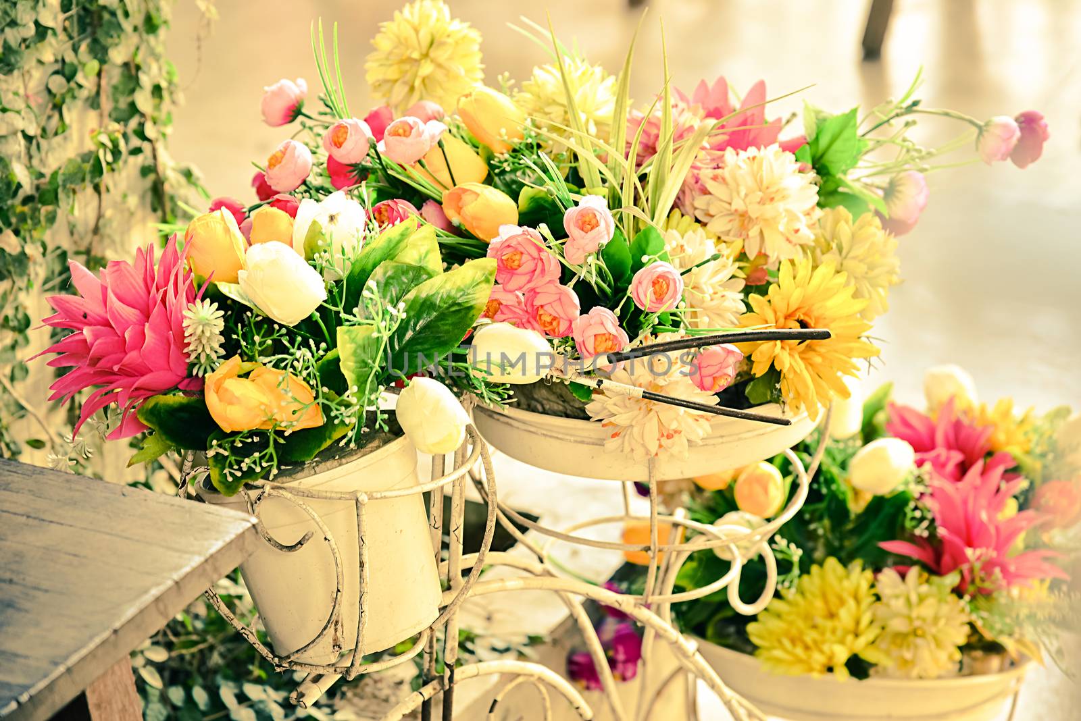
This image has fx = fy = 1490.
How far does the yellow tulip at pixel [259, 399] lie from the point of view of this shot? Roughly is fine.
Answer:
about 97cm
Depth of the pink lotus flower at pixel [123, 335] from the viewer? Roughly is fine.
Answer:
about 98cm
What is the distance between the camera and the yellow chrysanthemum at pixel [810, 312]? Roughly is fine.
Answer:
about 115cm
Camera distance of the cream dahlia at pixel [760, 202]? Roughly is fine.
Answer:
about 116cm
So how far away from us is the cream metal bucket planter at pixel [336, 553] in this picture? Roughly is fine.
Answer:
about 103cm
